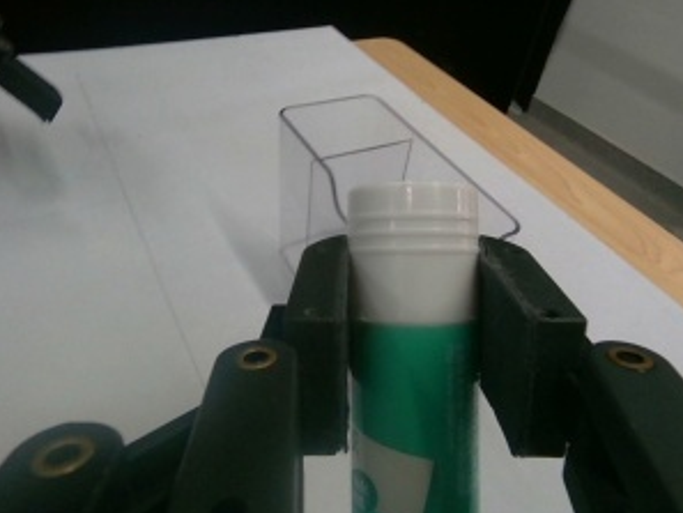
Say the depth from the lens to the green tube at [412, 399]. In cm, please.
8.7 centimeters.

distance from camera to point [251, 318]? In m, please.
0.291 meters.

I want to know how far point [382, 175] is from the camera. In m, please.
0.283 meters.

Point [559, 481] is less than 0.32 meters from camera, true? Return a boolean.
True

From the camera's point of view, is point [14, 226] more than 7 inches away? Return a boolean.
True

